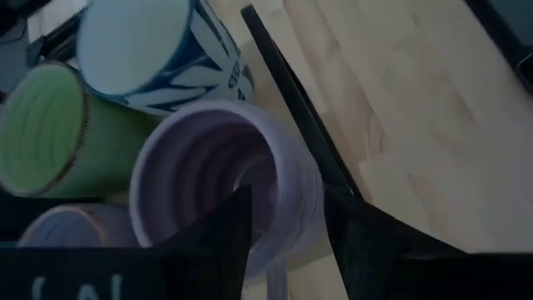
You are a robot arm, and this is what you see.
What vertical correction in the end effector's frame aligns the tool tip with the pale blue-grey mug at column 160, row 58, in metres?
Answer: 0.054 metres up.
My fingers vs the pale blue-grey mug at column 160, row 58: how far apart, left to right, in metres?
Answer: 0.065 metres left.
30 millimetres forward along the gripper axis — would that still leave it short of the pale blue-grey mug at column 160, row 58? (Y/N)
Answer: Y
